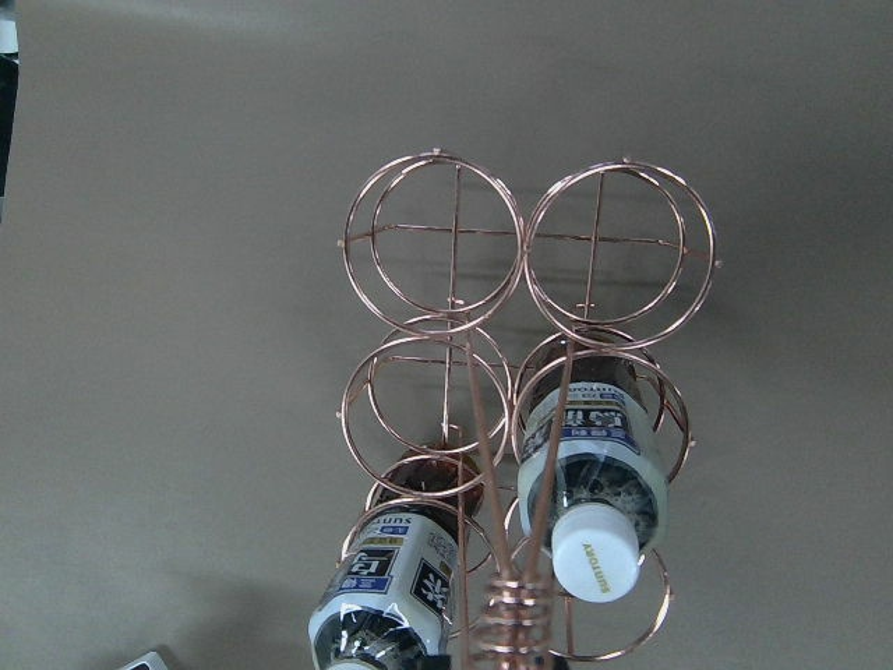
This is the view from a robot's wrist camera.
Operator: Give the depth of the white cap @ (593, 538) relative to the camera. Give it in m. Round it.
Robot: Approximately 0.25 m
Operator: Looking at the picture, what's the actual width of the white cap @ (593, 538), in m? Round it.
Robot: Approximately 0.03 m
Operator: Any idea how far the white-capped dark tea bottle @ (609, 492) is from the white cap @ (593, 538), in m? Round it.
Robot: Approximately 0.03 m
